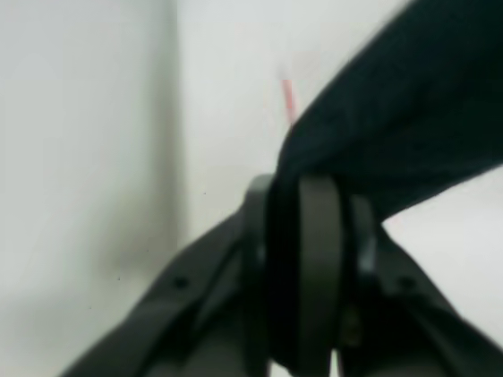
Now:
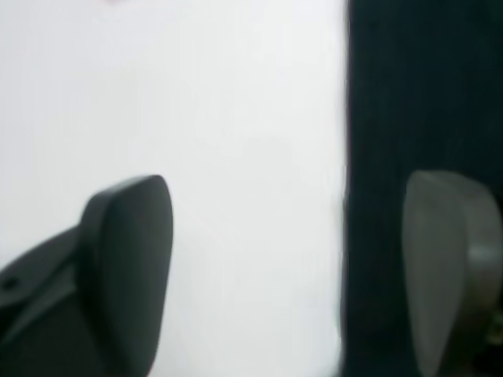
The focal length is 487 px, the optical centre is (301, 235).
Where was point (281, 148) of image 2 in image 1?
hidden
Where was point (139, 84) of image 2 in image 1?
hidden
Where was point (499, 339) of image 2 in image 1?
on the gripper
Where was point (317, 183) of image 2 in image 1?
hidden
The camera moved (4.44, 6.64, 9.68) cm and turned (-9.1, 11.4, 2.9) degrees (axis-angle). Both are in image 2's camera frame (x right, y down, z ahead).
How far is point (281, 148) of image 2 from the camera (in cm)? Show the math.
Match in image 1: hidden, so can't triangulate
Depth by eye ≈ 28.5 cm
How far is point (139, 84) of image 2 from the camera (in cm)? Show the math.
Match in image 1: hidden, so can't triangulate
Depth by eye ≈ 33.1 cm
